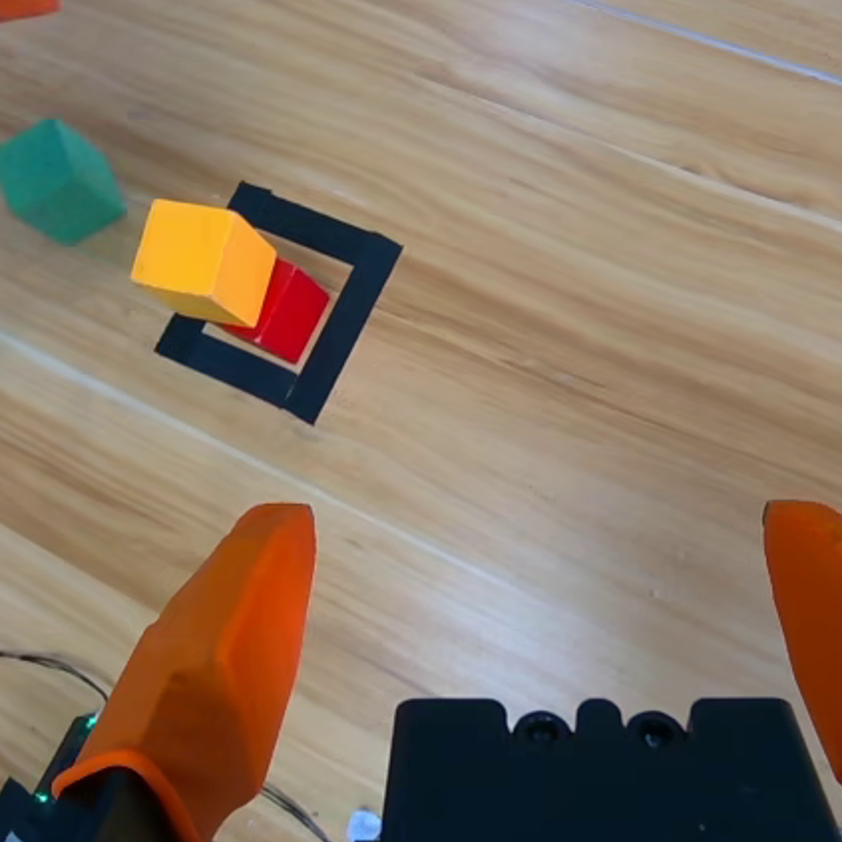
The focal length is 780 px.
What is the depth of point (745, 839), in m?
0.068
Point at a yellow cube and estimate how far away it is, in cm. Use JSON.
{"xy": [202, 259], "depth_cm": 32.5}
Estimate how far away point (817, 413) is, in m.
0.353
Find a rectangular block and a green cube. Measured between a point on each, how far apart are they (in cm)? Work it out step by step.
Rectangular block: at (295, 301), depth ≈ 37.2 cm
Green cube: at (56, 180), depth ≈ 39.0 cm
Difference across the image ≈ 14.3 cm
Depth difference = 39.0 − 37.2 = 1.8 cm
Distance = √(difference across the image² + depth difference²) = √(14.3² + 1.8²) = 14.4 cm
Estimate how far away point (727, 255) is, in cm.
36.9
